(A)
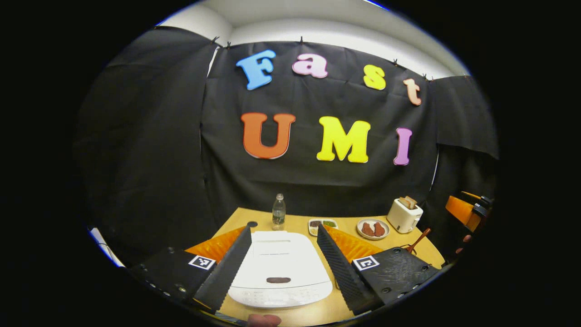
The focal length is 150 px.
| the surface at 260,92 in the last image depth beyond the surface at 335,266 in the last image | 0.67 m |
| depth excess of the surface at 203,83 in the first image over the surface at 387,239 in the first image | 0.15 m |
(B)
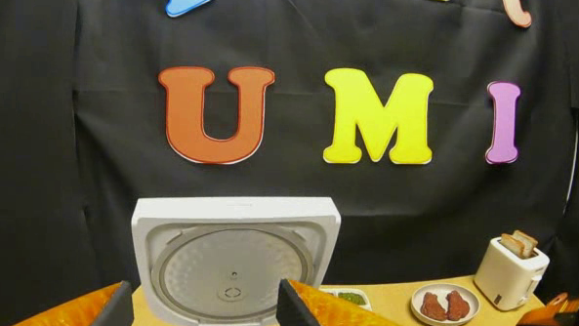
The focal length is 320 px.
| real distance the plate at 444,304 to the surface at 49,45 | 1.27 m |
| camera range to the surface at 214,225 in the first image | 0.89 m |
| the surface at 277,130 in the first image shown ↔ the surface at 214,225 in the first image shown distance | 0.89 m |
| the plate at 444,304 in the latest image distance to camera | 0.63 m |
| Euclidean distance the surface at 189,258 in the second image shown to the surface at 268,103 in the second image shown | 0.59 m |
